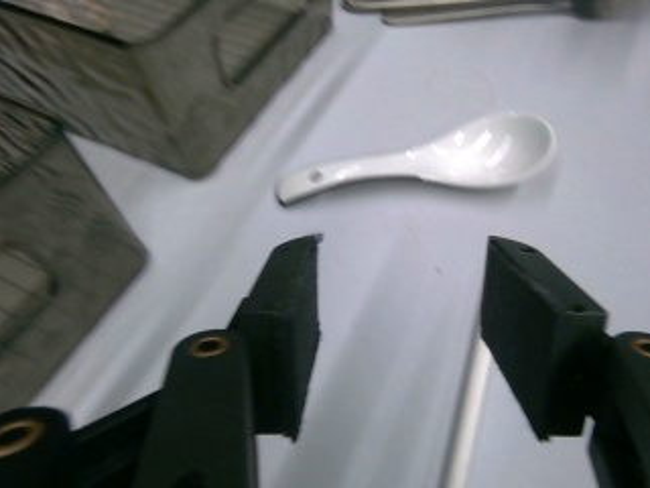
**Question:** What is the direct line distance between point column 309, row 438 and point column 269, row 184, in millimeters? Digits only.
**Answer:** 121

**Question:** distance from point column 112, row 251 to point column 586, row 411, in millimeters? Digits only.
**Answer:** 171

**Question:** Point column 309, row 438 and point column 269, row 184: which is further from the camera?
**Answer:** point column 269, row 184

